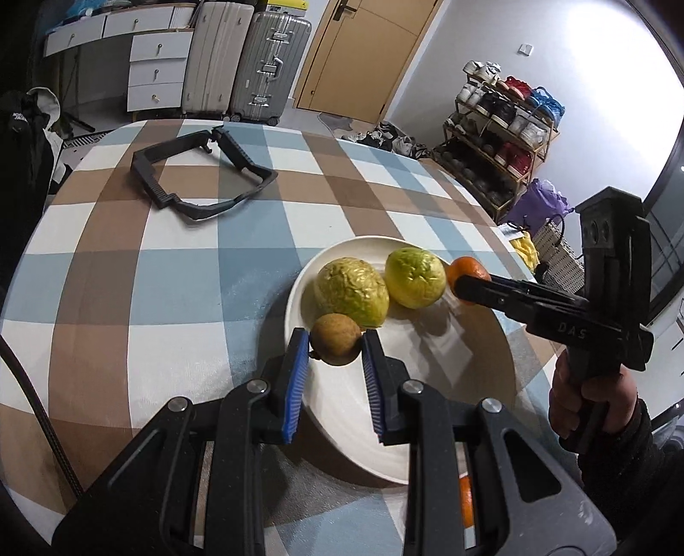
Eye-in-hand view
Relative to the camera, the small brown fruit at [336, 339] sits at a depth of 0.121 m.
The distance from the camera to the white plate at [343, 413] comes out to 0.139 m.
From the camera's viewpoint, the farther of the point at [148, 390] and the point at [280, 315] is the point at [280, 315].
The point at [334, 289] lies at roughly 0.154 m from the camera.
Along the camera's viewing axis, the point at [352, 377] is 0.158 m out.
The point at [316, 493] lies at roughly 0.105 m from the camera.
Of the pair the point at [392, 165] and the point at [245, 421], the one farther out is the point at [392, 165].
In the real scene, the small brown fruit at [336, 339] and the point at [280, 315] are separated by 0.066 m, point to point.
